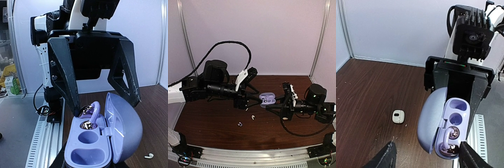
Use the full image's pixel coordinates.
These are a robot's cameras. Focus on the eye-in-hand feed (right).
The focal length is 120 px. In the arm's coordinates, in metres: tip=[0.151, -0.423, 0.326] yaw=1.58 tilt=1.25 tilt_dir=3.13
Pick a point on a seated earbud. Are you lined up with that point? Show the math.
Seated earbud: pixel (451, 150)
Going straight down, the gripper lands at: (427, 148)
Error right in the image ≈ 0.021 m
Error up in the image ≈ -0.001 m
Image right, in the arm's axes = (cos(yaw), sin(yaw)) = (cos(1.58), sin(1.58)) = (-0.009, 1.000)
Image up, in the arm's axes = (-sin(yaw), cos(yaw)) = (-1.000, -0.009)
Move = error right * image right + error up * image up = 0.021 * (-0.009, 1.000) + (-0.001) * (-1.000, -0.009) = (0.001, 0.021) m
Target = tip + move = (0.151, -0.423) + (0.001, 0.021) = (0.152, -0.402) m
Distance to move = sqrt(0.001^2 + 0.021^2) = 0.021 m
Lined up (within 0.02 m)? 0.021 >= 0.02, so no
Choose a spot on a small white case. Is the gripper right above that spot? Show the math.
Small white case: pixel (398, 116)
Going straight down, the gripper lands at: (427, 148)
Error right in the image ≈ -0.089 m
Error up in the image ≈ 0.203 m
Image right, in the arm's axes = (cos(yaw), sin(yaw)) = (cos(1.58), sin(1.58)) = (-0.009, 1.000)
Image up, in the arm's axes = (-sin(yaw), cos(yaw)) = (-1.000, -0.009)
Move = error right * image right + error up * image up = -0.089 * (-0.009, 1.000) + 0.203 * (-1.000, -0.009) = (-0.202, -0.091) m
Target = tip + move = (0.151, -0.423) + (-0.202, -0.091) = (-0.051, -0.514) m
Distance to move = sqrt((-0.202)^2 + (-0.091)^2) = 0.222 m
Lined up (within 0.02 m)? 0.222 >= 0.02, so no
